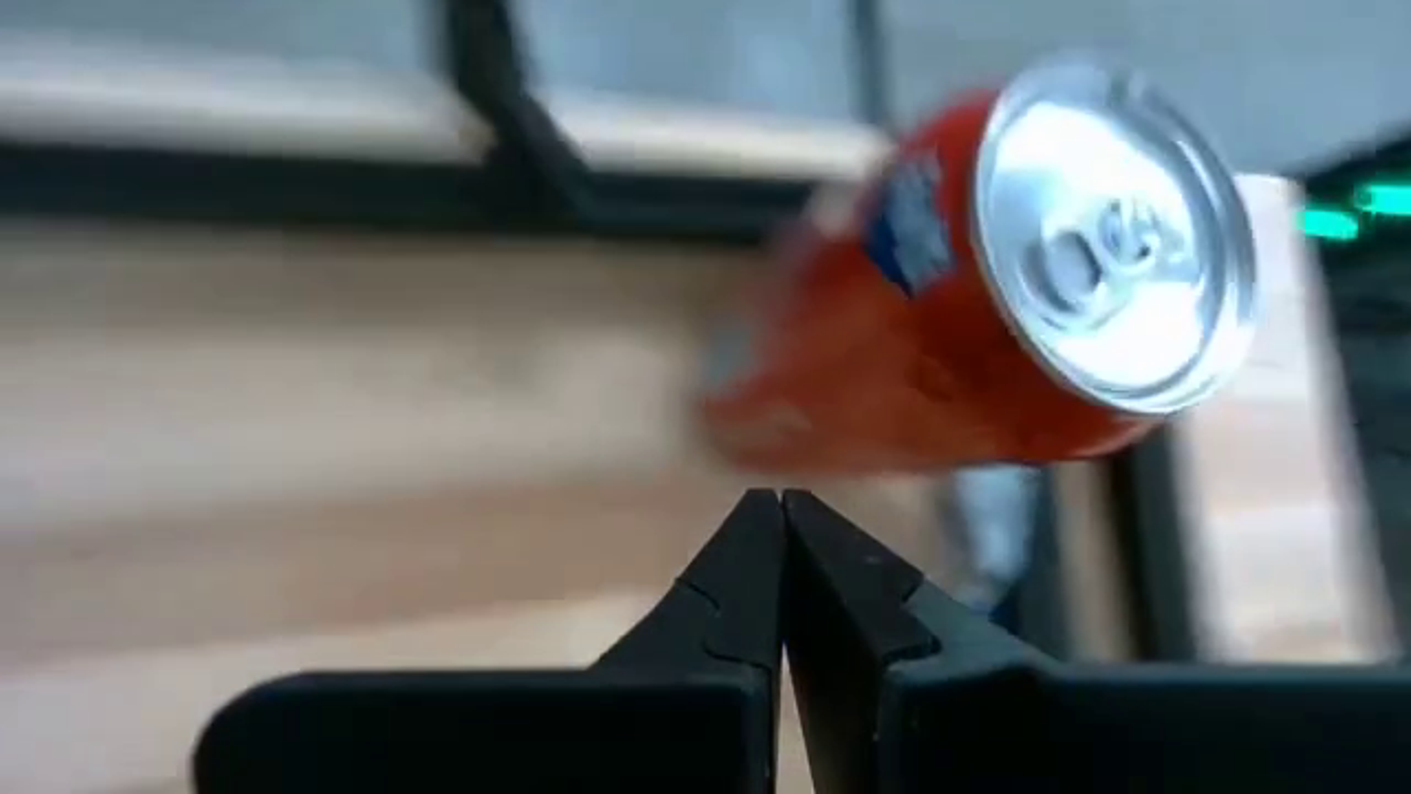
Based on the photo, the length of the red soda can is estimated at 13.1 centimetres.
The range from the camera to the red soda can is 10.4 centimetres.
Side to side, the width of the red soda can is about 5.6 centimetres.
